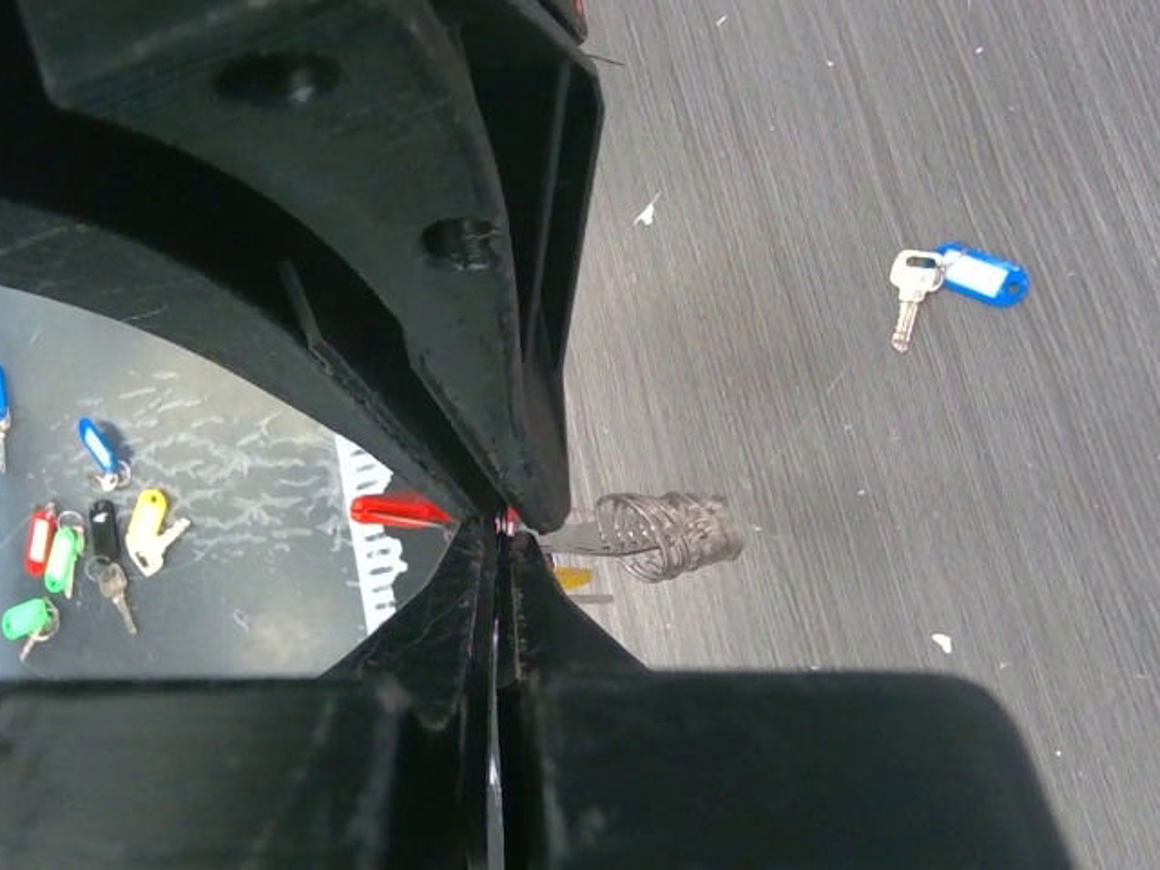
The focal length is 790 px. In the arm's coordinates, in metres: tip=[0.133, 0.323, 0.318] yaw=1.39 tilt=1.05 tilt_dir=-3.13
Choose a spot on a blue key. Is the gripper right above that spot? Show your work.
Blue key: pixel (985, 276)
Where the gripper would land: (680, 551)
Gap right in the image ≈ 0.158 m
Gap up in the image ≈ 0.137 m
Image right, in the arm's axes = (cos(yaw), sin(yaw)) = (cos(1.39), sin(1.39)) = (0.180, 0.984)
Image up, in the arm's axes = (-sin(yaw), cos(yaw)) = (-0.984, 0.180)
Move = gap right · image right + gap up · image up = 0.158 · (0.180, 0.984) + 0.137 · (-0.984, 0.180) = (-0.106, 0.180) m
Target = tip + move = (0.133, 0.323) + (-0.106, 0.180) = (0.027, 0.503) m
Distance to move = √((-0.106)² + 0.180²) = 0.209 m
Lined up (within 0.02 m)? 0.209 ≥ 0.02, so no
